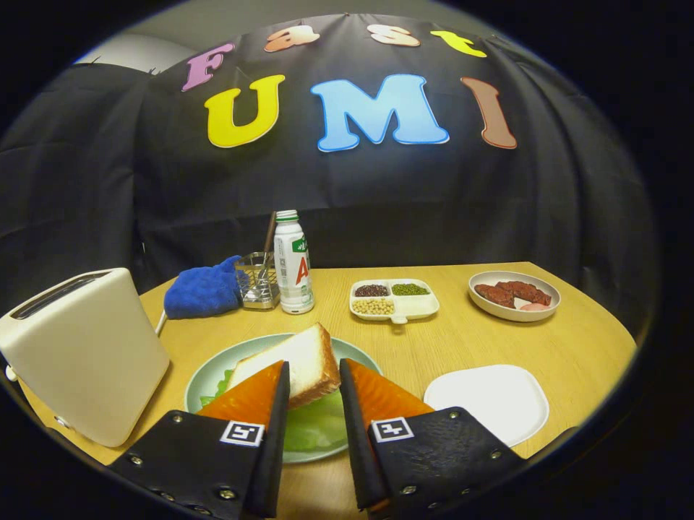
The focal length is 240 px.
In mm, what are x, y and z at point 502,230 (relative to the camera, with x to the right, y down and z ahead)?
(471, -104, 593)

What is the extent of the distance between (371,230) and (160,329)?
0.568m

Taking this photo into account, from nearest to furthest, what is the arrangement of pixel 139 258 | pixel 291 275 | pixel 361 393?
1. pixel 361 393
2. pixel 291 275
3. pixel 139 258

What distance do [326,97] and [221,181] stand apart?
0.455m

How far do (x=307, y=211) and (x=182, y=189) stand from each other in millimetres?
505

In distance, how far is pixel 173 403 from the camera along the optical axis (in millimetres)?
154

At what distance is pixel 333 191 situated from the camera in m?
0.619

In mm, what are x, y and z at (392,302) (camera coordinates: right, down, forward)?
(82, 87, 412)

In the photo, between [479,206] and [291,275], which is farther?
[479,206]

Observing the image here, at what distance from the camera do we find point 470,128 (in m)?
0.510

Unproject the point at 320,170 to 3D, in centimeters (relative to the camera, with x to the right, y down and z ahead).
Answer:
(-6.6, -28.3, 60.8)

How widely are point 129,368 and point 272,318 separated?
28.2 centimetres

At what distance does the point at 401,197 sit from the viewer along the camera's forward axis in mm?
600

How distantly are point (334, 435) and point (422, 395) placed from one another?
107mm

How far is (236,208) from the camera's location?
2.212 ft

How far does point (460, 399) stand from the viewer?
17.8 centimetres

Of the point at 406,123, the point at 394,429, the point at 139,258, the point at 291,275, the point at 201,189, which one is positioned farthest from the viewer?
the point at 139,258

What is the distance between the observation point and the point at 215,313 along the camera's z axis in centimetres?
39.9

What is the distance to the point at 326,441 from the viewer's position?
0.133 metres

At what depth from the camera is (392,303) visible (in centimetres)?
41.0

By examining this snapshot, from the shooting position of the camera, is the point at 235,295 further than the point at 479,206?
No

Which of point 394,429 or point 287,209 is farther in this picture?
point 287,209

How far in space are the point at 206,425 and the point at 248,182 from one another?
73.3 cm
